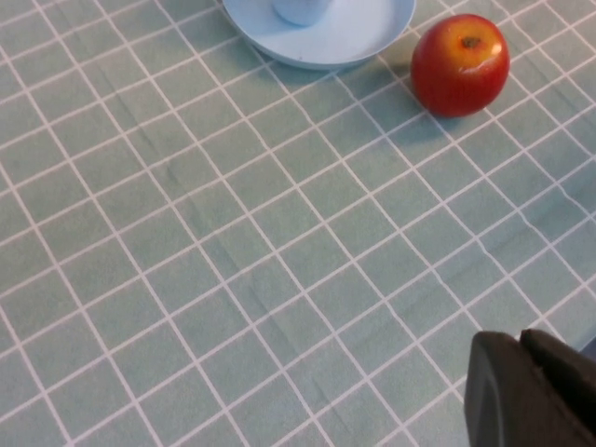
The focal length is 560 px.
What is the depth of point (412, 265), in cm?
45.4
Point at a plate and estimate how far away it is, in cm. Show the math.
Pixel: (353, 33)
Edges: (242, 35), (399, 35)
Size in the image = 399 - 242 = 157 px
Physical size ≈ 14.5 cm
Depth = focal length × physical size / size in the image = 560 × 14.5 / 157 = 51.7 cm
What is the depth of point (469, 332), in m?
0.435
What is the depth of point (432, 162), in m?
0.496
